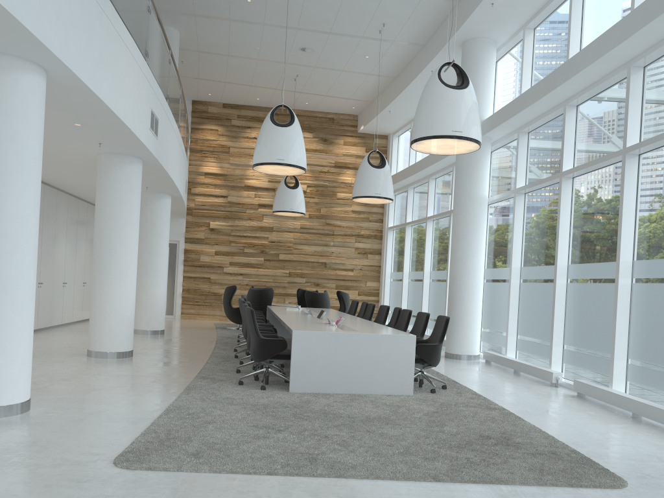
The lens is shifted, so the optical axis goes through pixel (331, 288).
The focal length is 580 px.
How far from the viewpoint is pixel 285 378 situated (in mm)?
7006

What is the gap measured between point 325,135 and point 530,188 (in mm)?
9539

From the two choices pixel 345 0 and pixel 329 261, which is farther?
pixel 329 261

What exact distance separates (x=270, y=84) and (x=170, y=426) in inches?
505

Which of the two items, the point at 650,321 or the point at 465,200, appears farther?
the point at 465,200

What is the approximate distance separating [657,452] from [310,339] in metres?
3.64

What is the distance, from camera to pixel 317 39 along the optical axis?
1274 centimetres

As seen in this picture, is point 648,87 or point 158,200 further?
point 158,200

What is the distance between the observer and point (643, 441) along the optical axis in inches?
211

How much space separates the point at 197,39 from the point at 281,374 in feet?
30.3

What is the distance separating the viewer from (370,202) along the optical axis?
1222 cm

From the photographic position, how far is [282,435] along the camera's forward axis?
482cm

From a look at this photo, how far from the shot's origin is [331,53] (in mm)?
13448

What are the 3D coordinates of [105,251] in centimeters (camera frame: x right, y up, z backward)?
(-341, 56, -866)

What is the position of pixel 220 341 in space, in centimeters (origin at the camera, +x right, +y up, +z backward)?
(-228, -108, -1180)

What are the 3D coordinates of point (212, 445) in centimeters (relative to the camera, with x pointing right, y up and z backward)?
(-92, -121, -442)

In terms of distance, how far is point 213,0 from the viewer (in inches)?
441

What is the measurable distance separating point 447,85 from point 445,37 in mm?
5291

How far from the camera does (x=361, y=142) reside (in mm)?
18207

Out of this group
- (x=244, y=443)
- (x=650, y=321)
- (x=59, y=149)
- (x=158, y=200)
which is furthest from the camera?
(x=158, y=200)

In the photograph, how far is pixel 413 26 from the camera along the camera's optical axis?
11.8 metres

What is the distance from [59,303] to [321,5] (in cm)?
859

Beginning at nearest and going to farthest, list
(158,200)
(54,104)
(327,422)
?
(327,422) < (54,104) < (158,200)
